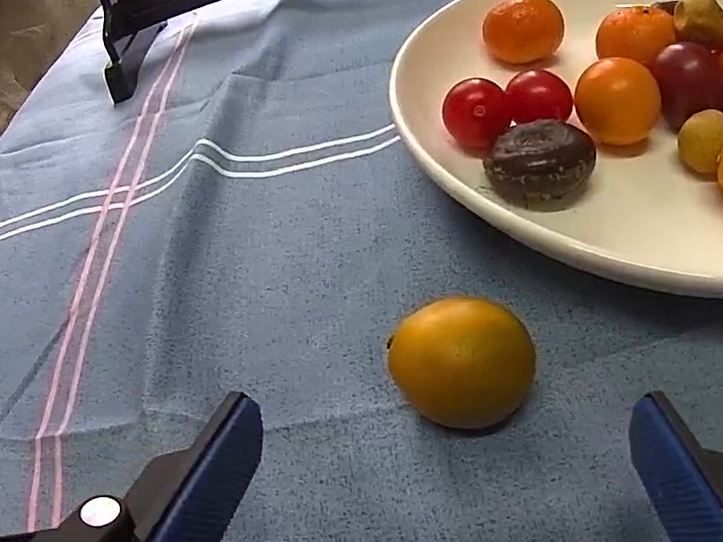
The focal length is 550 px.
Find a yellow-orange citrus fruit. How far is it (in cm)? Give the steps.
Location: (461, 360)
Edge pixels: (404, 397), (526, 328)
Apparent size = sqrt((526 - 404)^2 + (397 - 328)^2) = 140 px
Real size: about 3.9 cm
Depth = focal length * real size / apparent size = 550 * 3.9 / 140 = 15.3 cm
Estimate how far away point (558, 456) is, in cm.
15.0
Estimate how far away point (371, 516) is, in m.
0.14
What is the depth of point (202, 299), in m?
0.20
